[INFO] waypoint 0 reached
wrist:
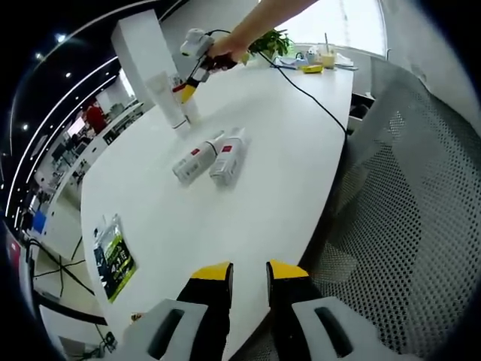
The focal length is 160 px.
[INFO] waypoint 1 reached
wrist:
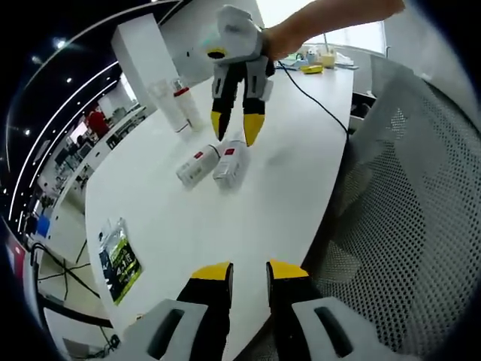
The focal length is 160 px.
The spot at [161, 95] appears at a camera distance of 28.9cm.
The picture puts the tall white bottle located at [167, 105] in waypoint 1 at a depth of 31.2cm.
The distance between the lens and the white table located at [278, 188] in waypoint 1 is 21.6cm.
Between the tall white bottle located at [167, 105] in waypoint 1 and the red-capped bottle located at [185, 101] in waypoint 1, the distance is 4.7cm.
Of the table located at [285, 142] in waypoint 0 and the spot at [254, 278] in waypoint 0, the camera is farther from the table located at [285, 142] in waypoint 0.
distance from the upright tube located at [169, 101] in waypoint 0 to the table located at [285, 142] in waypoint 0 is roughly 29.5cm
